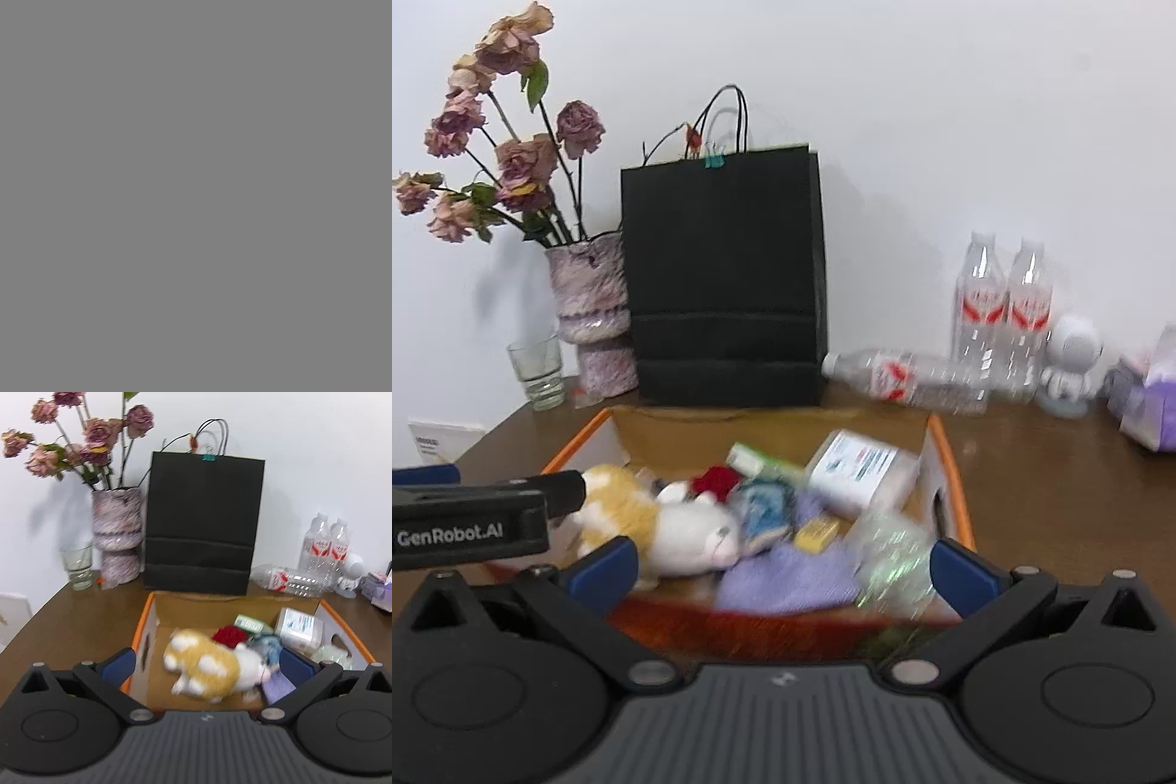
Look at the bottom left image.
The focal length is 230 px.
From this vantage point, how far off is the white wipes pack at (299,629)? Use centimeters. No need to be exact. Somewhere near 36 cm.
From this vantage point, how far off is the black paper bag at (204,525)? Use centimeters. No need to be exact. Somewhere near 50 cm.
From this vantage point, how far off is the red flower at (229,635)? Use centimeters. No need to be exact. Somewhere near 36 cm.
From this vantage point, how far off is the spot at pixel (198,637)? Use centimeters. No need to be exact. Somewhere near 27 cm.
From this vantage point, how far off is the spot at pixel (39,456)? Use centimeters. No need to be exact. Somewhere near 31 cm.
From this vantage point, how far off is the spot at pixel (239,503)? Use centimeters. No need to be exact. Somewhere near 47 cm.
